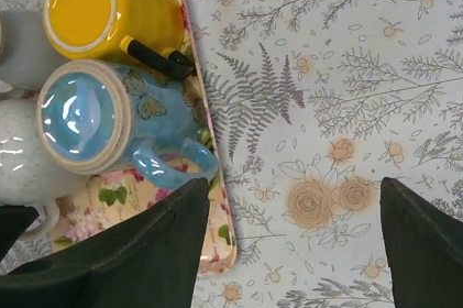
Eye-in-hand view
**Question:** To check whether a tray fits between them, you run a ruler from the yellow mug at (105, 13) toward the white mug at (9, 165). Which way in the picture does it point, left or right?
**Answer:** left

**Question:** To tow the yellow mug at (105, 13) over to the white mug at (9, 165), which way should the robot drag it, left or right?
**Answer:** left

